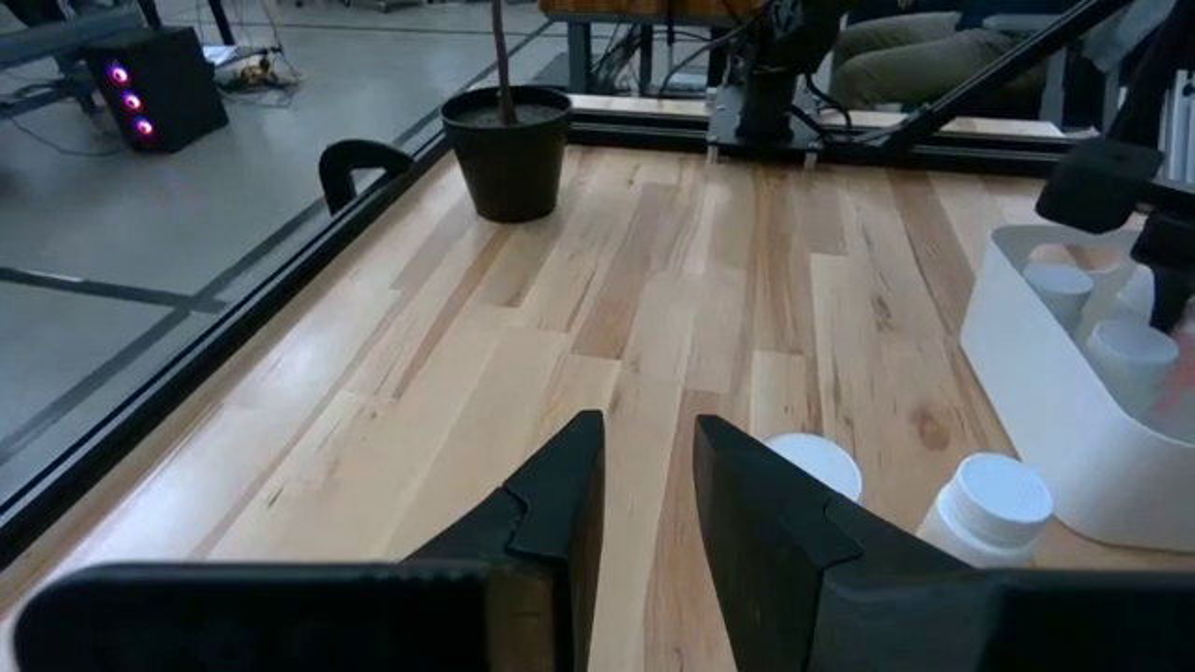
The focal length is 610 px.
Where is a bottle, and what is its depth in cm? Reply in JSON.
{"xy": [990, 514], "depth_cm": 23.9}
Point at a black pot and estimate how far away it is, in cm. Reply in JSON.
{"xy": [508, 155], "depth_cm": 52.4}
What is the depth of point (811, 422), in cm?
37.1
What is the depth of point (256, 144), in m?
3.009
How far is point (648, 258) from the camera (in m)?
0.524
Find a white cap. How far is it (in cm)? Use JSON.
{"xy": [811, 450], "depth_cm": 26.9}
